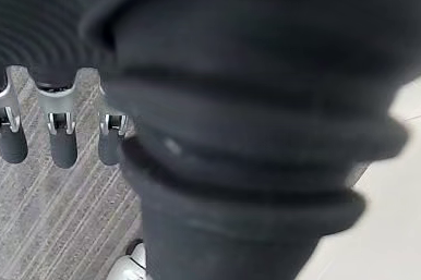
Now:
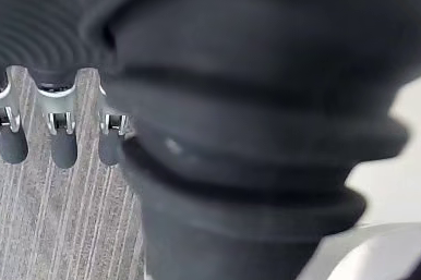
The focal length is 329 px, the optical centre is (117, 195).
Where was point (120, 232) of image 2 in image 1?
[102, 237]
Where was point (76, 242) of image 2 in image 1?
[56, 229]
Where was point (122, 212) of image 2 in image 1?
[111, 219]
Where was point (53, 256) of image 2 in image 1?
[29, 233]
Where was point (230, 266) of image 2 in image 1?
on the gripper
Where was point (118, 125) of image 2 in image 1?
on the gripper
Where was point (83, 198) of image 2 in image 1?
[80, 190]
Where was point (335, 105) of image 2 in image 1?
on the gripper
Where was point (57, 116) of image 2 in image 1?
on the gripper
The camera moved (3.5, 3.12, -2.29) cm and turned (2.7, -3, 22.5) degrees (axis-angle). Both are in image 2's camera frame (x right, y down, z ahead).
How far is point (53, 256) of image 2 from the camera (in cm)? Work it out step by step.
Same point in image 1: (29, 233)
Lens distortion: small
With the camera's turn undone = (29, 233) rotated by (-2.7, 3, -22.5) degrees = (70, 275)
Shift in y = 275 − 256 = 19 px
Pixels from centre = 275 − 195 = 80 px
Depth = (focal length × move down − pixels from centre × move ahead) ÷ shift = (329 × 3.12 − 80 × (-2.29)) ÷ 19 = (1026.48 − (-183.2)) ÷ 19 = 1209.68 ÷ 19 = 63.7 cm
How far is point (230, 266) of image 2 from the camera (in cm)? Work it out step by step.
Same point in image 1: it moves with the camera, so can't triangulate
Estimated depth ≈ 6.9 cm
